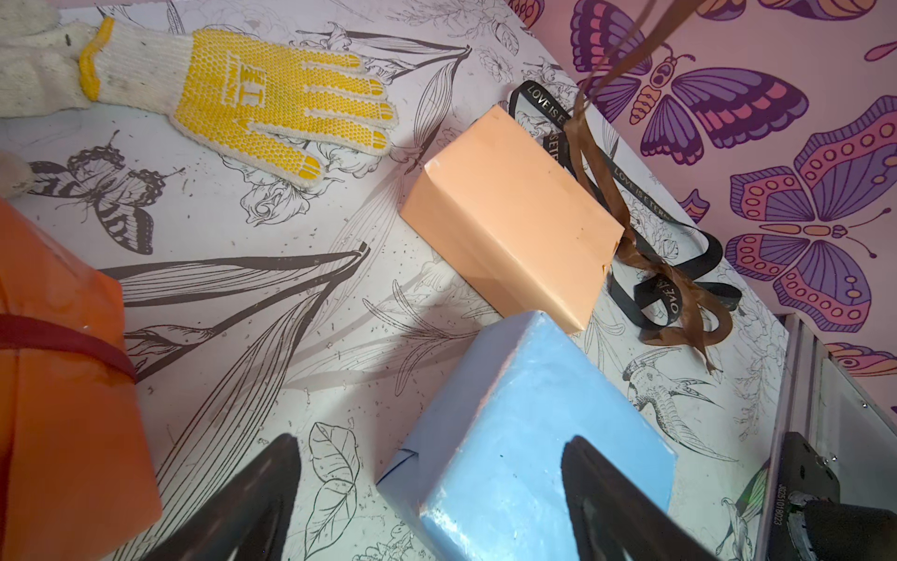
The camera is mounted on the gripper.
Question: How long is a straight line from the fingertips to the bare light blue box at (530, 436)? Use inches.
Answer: 3.8 inches

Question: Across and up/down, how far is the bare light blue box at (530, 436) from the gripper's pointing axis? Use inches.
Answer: right 2.1 inches, then down 2.4 inches

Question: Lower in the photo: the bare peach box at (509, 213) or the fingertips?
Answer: the fingertips

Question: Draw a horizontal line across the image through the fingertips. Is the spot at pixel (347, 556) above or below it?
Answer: below

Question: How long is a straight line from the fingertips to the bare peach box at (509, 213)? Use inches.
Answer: 7.5 inches

